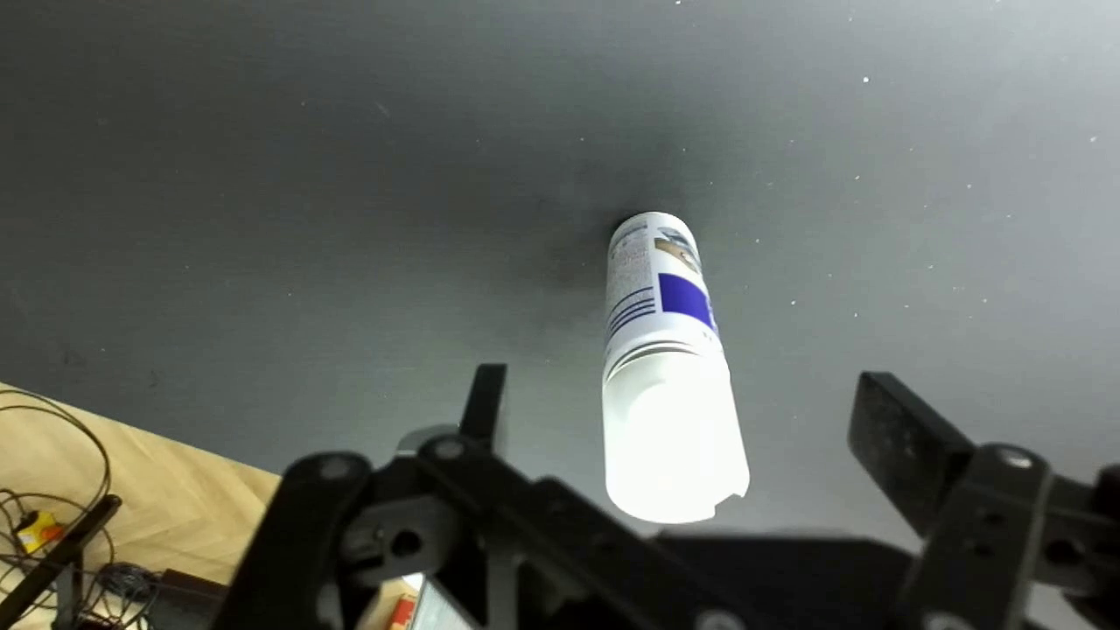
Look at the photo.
The translucent whitish lid less wide than 15 centimetres? Format: JSON
Answer:
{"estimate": true}
